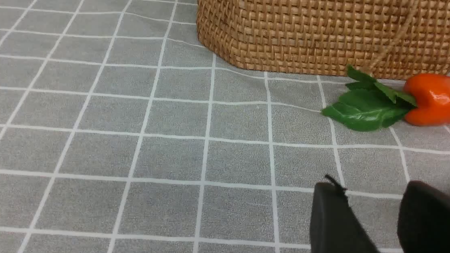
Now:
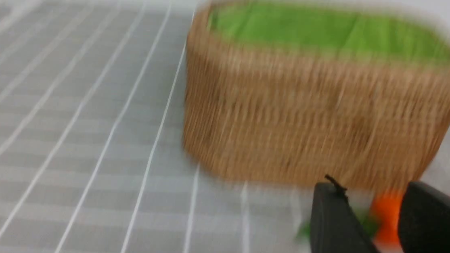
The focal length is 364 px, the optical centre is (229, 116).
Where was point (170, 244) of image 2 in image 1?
[188, 130]
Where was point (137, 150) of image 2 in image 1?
[150, 39]
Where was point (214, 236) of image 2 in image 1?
[232, 123]
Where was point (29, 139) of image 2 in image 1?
[34, 25]
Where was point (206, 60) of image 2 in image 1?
out of view
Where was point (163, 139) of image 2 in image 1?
[176, 28]
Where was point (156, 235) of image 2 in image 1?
[173, 121]
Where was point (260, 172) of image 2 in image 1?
[280, 63]
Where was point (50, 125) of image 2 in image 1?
[55, 12]
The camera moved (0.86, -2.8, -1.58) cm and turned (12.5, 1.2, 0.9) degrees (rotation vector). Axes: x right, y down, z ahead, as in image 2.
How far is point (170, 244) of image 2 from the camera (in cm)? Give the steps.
In image 1: (188, 130)
Lens distortion: small
Without the rotation = (188, 130) rotated by (-12.5, -1.2, -0.9) degrees = (180, 212)
Shift in y = 212 − 244 = -32 px
Pixels from centre = 212 − 116 = 96 px
Depth = (focal length × move down − pixels from centre × move ahead) ÷ shift = (364 × (-2.8) − 96 × (-1.58)) ÷ (-32) = (-1019.2 − (-151.68)) ÷ (-32) = -867.52 ÷ (-32) = 27.1 cm
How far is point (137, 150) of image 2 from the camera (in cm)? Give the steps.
In image 1: (150, 39)
Lens distortion: small
Without the rotation = (150, 39) rotated by (-12.5, -1.2, -0.9) degrees = (143, 121)
Shift in y = 121 − 150 = -29 px
Pixels from centre = 121 − 116 = 5 px
Depth = (focal length × move down − pixels from centre × move ahead) ÷ shift = (364 × (-2.8) − 5 × (-1.58)) ÷ (-29) = (-1019.2 − (-7.9)) ÷ (-29) = -1011.3 ÷ (-29) = 34.9 cm
